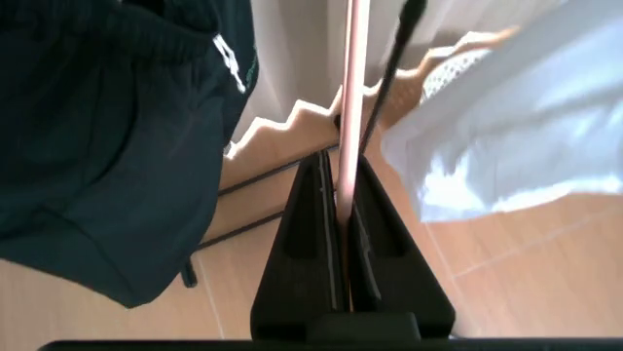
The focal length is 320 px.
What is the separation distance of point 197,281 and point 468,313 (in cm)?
97.0

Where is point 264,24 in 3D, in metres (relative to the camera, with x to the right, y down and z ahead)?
(-0.114, -0.387, 0.814)

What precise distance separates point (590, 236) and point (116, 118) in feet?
4.801

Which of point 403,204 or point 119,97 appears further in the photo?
point 403,204

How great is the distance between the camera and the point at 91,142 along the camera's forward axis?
30.8cm

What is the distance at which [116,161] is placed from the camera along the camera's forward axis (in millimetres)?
328

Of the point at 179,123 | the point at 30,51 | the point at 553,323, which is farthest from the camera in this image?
the point at 553,323

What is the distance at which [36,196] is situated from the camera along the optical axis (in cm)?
28.5

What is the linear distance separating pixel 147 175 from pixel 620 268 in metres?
1.480

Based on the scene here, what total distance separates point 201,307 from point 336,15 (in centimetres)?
107.7

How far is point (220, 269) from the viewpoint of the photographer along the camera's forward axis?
1.187 metres

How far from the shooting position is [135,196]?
1.200 ft

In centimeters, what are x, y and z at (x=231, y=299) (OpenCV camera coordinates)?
(-28.3, 45.8, 115.3)

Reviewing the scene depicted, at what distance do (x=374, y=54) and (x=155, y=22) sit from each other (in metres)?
0.947

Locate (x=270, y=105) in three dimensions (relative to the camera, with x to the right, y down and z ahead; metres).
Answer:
(-0.142, -0.255, 1.169)

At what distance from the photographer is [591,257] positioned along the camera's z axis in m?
1.092

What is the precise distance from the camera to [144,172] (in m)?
0.364

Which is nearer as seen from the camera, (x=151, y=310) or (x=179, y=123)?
(x=179, y=123)

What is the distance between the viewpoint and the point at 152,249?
16.79 inches

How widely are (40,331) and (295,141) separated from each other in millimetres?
1173

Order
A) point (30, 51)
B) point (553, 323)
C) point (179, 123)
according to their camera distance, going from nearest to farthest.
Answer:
point (30, 51) < point (179, 123) < point (553, 323)

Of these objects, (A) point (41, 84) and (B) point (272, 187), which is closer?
(A) point (41, 84)

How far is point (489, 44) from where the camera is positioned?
1.360m
